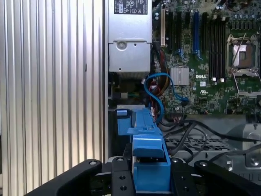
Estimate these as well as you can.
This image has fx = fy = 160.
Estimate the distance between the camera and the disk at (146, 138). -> From the viewpoint of this photo, the disk at (146, 138) is 4.4 inches away.
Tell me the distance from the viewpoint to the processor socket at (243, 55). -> The estimated depth of the processor socket at (243, 55) from the camera is 15.4 inches.
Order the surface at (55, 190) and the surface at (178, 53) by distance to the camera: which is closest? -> Looking at the surface at (55, 190) and the surface at (178, 53), what sits nearer the lens is the surface at (55, 190).
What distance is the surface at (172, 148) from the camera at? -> The camera is separated from the surface at (172, 148) by 13.1 inches.
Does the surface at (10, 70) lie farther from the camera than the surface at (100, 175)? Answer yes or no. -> Yes
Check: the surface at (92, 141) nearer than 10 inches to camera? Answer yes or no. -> No
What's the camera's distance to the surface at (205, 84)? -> The surface at (205, 84) lies at roughly 15.5 inches from the camera.
